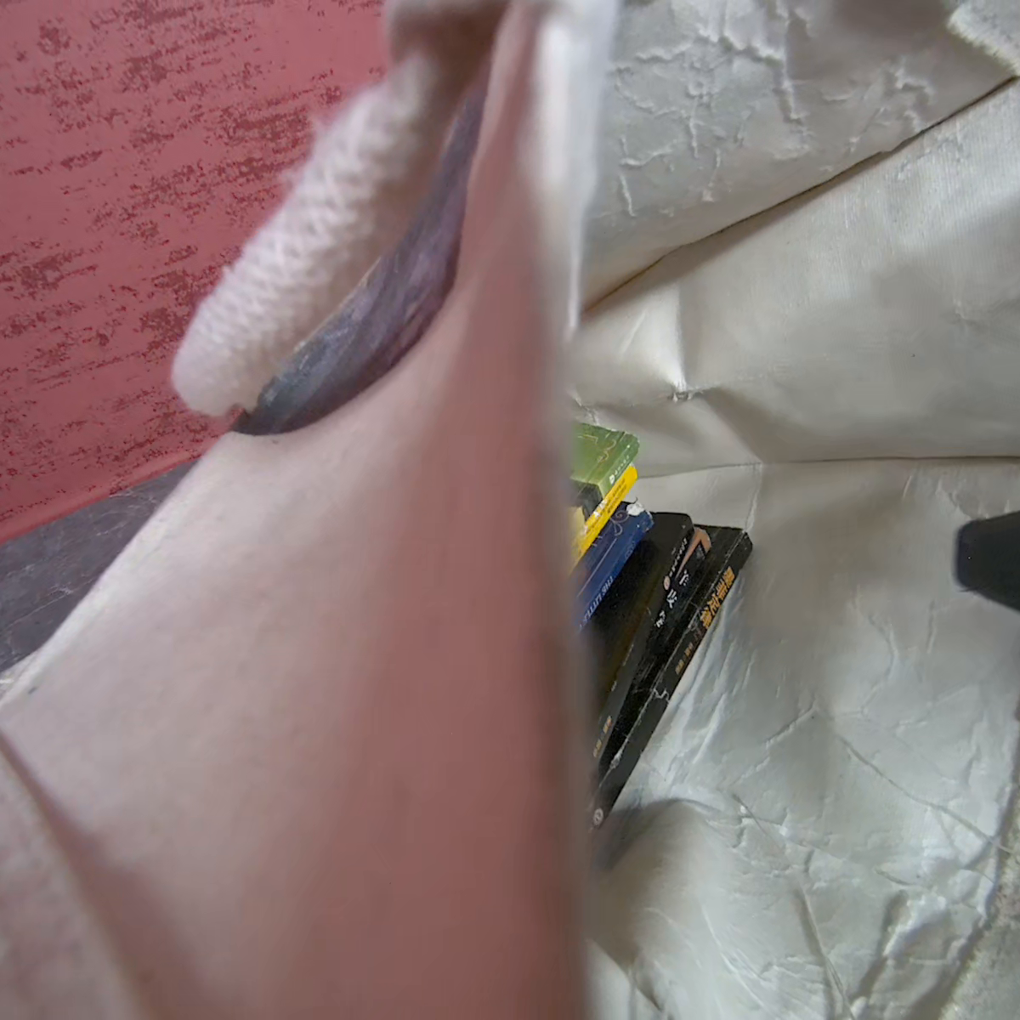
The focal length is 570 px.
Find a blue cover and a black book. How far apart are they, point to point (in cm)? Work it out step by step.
Blue cover: pixel (626, 529), depth ~ 28.7 cm
Black book: pixel (665, 667), depth ~ 27.2 cm
Offset across the image ~ 6.3 cm
Depth offset = 28.7 - 27.2 = 1.5 cm
Distance = sqrt(offset across the image**2 + depth offset**2) = sqrt(6.3**2 + 1.5**2) = 6.5 cm
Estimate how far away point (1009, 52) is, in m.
0.17
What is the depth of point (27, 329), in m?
0.43
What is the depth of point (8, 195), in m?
0.39
